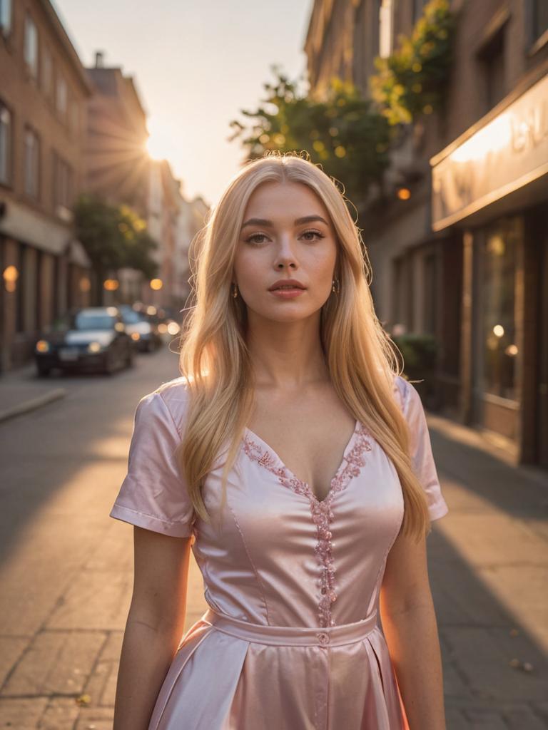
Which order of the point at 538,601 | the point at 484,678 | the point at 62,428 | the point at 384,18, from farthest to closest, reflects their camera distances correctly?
the point at 384,18 > the point at 62,428 > the point at 538,601 > the point at 484,678

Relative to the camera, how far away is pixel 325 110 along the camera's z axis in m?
16.3

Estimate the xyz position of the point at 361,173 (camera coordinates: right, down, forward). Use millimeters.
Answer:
(1906, -4177, 17828)

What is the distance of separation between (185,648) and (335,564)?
1.22ft

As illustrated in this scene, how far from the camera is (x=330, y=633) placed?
5.53 feet

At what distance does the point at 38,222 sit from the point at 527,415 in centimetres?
2066

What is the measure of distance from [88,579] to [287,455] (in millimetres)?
3655

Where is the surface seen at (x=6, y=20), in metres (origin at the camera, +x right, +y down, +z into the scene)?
(-7.32, -9.45, 22.41)

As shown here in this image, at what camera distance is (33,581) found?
5.03 m

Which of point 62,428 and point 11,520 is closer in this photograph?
point 11,520

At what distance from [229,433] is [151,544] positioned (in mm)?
287

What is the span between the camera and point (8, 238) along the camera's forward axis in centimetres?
2270

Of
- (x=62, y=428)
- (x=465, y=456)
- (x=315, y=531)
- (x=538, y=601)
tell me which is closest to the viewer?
(x=315, y=531)

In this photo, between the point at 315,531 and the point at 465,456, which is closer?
the point at 315,531

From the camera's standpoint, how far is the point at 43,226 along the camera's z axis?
27062 mm

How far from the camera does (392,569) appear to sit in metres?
1.86

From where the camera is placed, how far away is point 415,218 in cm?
1642

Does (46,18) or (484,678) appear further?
(46,18)

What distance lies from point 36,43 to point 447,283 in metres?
18.6

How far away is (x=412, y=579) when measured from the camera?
1.84 m

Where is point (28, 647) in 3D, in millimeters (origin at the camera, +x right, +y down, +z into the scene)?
(-1199, 1384, 4000)

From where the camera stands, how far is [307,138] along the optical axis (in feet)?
52.6

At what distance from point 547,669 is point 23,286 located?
23.6 meters
